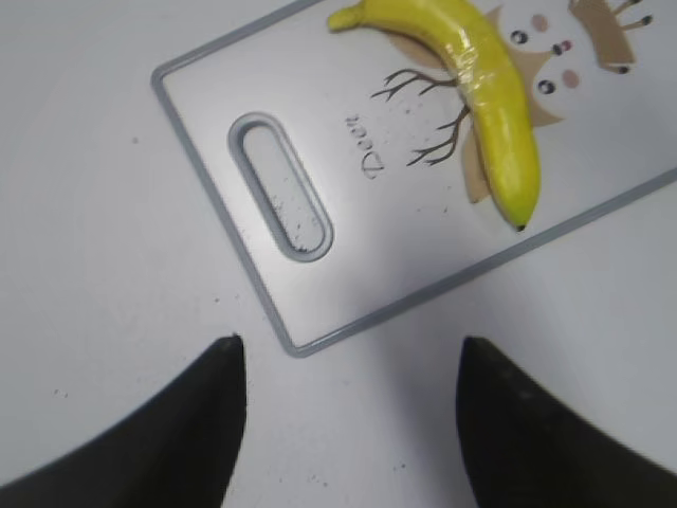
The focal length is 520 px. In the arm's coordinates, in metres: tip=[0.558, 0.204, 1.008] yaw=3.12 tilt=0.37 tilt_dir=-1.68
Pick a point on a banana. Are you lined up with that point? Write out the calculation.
Banana: at (450, 26)
Spot straight below the gripper: (333, 289)
Offset right in the image ≈ 0.068 m
Offset up in the image ≈ 0.165 m
Image right, in the arm's axes = (cos(yaw), sin(yaw)) = (cos(3.12), sin(3.12)) = (-1.000, 0.022)
Image up, in the arm's axes = (-sin(yaw), cos(yaw)) = (-0.022, -1.000)
Move = offset right * image right + offset up * image up = 0.068 * (-1.000, 0.022) + 0.165 * (-0.022, -1.000) = (-0.072, -0.164) m
Goal = tip + move = (0.558, 0.204) + (-0.072, -0.164) = (0.486, 0.040) m
Distance to move = sqrt((-0.072)^2 + (-0.164)^2) = 0.179 m
Lined up (within 0.02 m)? 0.179 >= 0.02, so no
